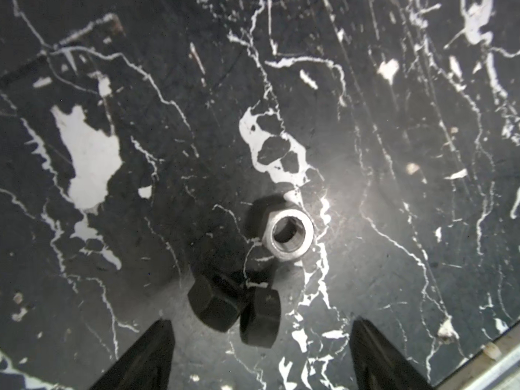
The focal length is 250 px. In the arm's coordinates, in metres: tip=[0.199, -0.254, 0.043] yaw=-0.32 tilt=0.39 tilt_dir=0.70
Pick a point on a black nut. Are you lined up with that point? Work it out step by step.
Black nut: pixel (261, 315)
Spot straight below the gripper: (259, 315)
Error right in the picture ≈ 0.001 m
Error up in the picture ≈ 0.000 m
Picture right, in the arm's axes = (cos(yaw), sin(yaw)) = (cos(-0.32), sin(-0.32)) = (0.949, -0.315)
Picture up, in the arm's axes = (-sin(yaw), cos(yaw)) = (0.315, 0.949)
Move = error right × picture right + error up × picture up = 0.001 × (0.949, -0.315) + 0.000 × (0.315, 0.949) = (0.001, 0.000) m
New position = tip + move = (0.199, -0.254) + (0.001, 0.000) = (0.200, -0.254) m
Distance to move = √(0.001² + 0.000²) = 0.001 m
Lined up (within 0.02 m)? 0.001 < 0.02, so yes
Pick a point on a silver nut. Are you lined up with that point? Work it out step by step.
Silver nut: pixel (287, 228)
Spot straight below the gripper: (259, 315)
Error right in the picture ≈ 0.020 m
Error up in the picture ≈ 0.030 m
Picture right, in the arm's axes = (cos(yaw), sin(yaw)) = (cos(-0.32), sin(-0.32)) = (0.949, -0.315)
Picture up, in the arm's axes = (-sin(yaw), cos(yaw)) = (0.315, 0.949)
Move = error right × picture right + error up × picture up = 0.020 × (0.949, -0.315) + 0.030 × (0.315, 0.949) = (0.028, 0.022) m
New position = tip + move = (0.199, -0.254) + (0.028, 0.022) = (0.227, -0.232) m
Distance to move = √(0.028² + 0.022²) = 0.036 m
Lined up (within 0.02 m)? 0.036 ≥ 0.02, so no
